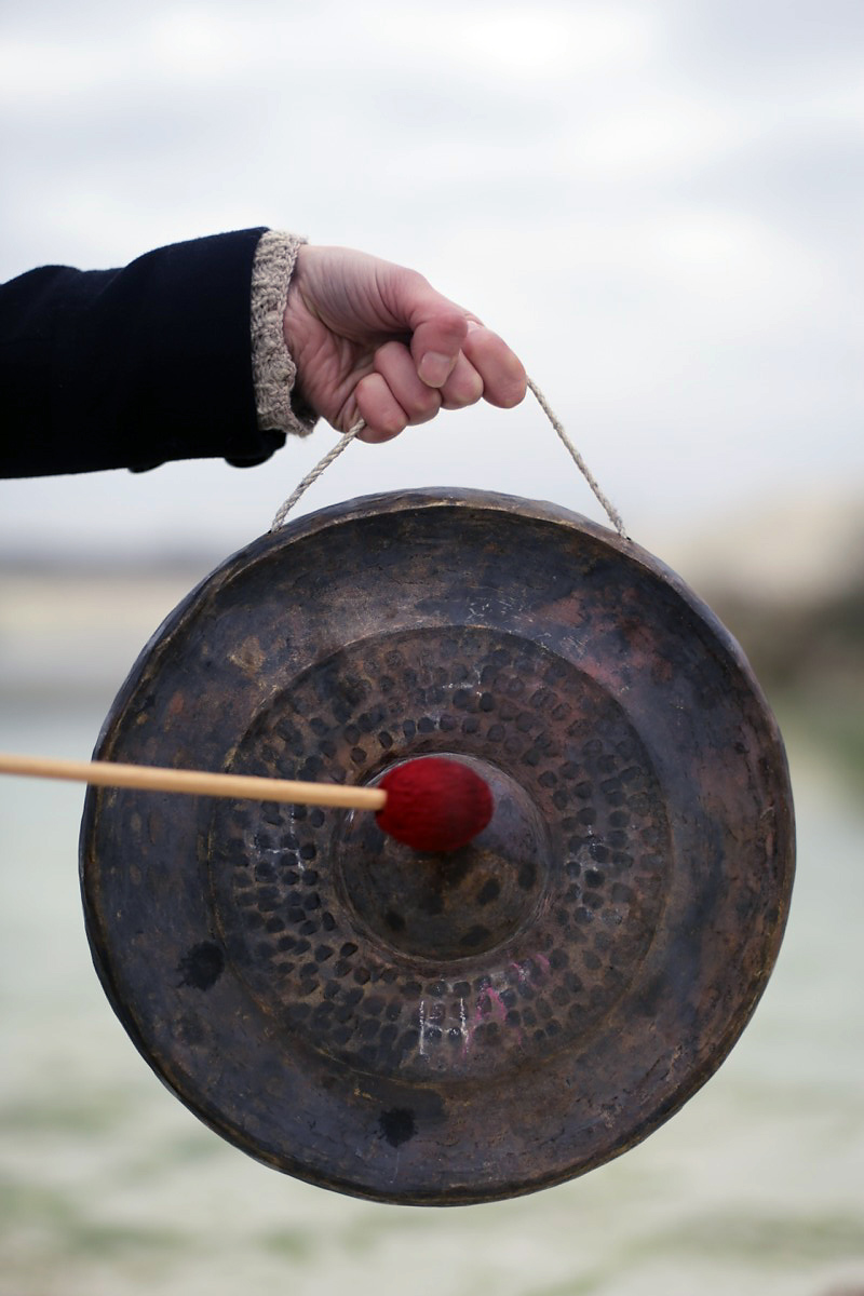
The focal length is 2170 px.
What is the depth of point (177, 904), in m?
0.90
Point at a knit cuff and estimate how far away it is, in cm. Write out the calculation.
Pixel: (272, 336)
Edge pixels: (270, 229), (280, 429)
Span in the image = √((280 - 270)² + (429 - 229)²) = 200 px
Physical span ≈ 8.6 cm
Depth = focal length × physical span / span in the image = 2170 × 8.6 / 200 = 93.3 cm
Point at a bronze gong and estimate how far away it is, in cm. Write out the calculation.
Pixel: (486, 931)
Edge pixels: (258, 1153), (625, 542)
Span in the image = √((625 - 258)² + (1153 - 542)²) = 713 px
Physical span ≈ 29.7 cm
Depth = focal length × physical span / span in the image = 2170 × 29.7 / 713 = 90.4 cm
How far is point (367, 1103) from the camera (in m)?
0.90
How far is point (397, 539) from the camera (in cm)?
91.1
